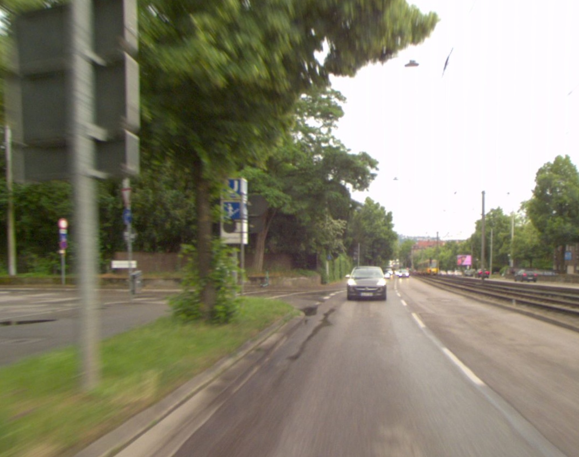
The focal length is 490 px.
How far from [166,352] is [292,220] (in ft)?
101

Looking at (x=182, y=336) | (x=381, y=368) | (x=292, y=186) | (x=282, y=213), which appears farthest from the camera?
(x=282, y=213)

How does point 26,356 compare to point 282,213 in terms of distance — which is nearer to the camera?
point 26,356

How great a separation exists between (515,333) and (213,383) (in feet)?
26.3

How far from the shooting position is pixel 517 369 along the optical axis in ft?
25.3

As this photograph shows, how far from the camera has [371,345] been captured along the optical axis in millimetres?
10304

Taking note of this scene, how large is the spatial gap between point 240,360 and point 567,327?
8.12m

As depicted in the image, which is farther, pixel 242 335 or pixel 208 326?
pixel 208 326

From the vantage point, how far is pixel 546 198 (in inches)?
2443

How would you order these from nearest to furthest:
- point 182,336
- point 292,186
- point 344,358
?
point 344,358 < point 182,336 < point 292,186

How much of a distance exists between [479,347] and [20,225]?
29.0 metres

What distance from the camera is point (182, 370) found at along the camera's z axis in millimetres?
7068

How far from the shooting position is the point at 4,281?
3021 centimetres

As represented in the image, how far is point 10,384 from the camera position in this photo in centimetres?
646

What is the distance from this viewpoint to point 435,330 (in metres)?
12.3

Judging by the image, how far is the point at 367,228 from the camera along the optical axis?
78.2 m

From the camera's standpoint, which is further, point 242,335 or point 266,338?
point 266,338

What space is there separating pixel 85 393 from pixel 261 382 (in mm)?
2740

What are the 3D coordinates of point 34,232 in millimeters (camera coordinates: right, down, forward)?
(-15317, 454, 33045)

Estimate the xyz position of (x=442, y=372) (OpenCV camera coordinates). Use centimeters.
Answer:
(256, 239, 778)

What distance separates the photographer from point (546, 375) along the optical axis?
281 inches

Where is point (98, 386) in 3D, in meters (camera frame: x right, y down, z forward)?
(-2.32, 1.98, 6.38)

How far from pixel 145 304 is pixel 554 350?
15.2m
